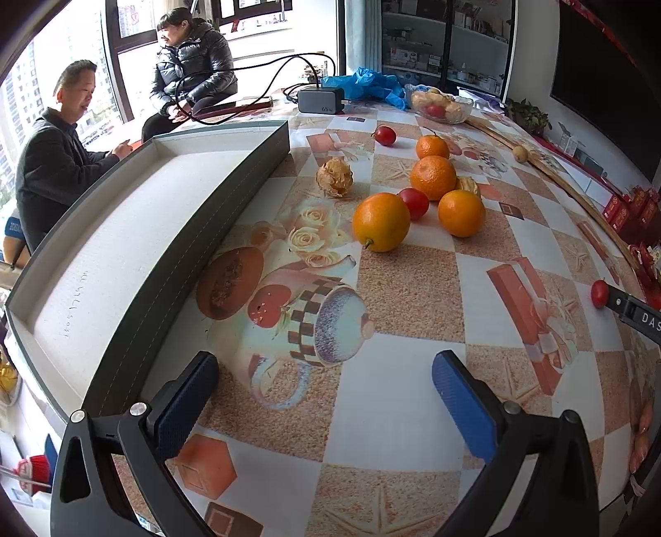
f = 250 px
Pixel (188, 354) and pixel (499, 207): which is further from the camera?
Pixel (499, 207)

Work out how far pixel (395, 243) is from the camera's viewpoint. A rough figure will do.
140 mm

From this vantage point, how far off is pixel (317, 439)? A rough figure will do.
91 mm

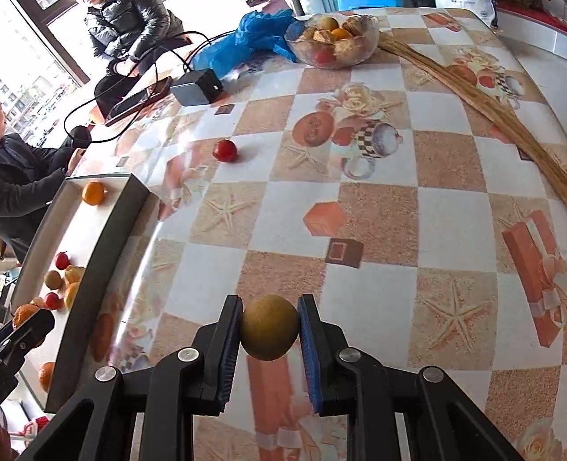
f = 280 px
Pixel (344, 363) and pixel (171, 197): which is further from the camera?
Pixel (171, 197)

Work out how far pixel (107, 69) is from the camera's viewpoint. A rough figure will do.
1066 mm

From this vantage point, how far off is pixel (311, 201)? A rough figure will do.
216 mm

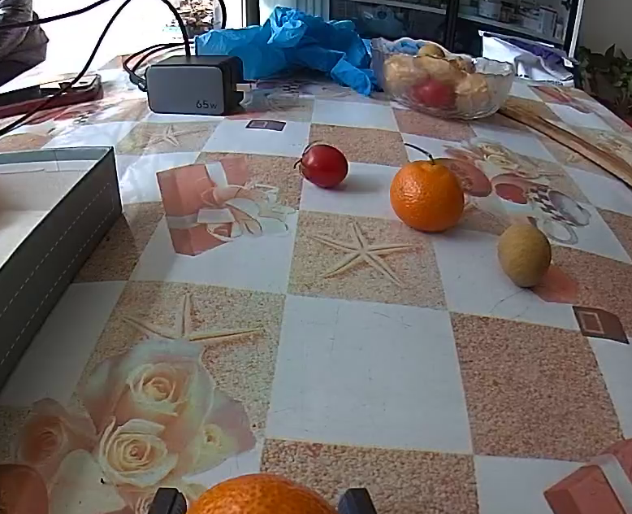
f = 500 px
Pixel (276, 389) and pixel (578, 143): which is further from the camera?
Pixel (578, 143)

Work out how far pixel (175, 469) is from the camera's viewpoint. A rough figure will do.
123 mm

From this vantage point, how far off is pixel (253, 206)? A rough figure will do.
242 mm

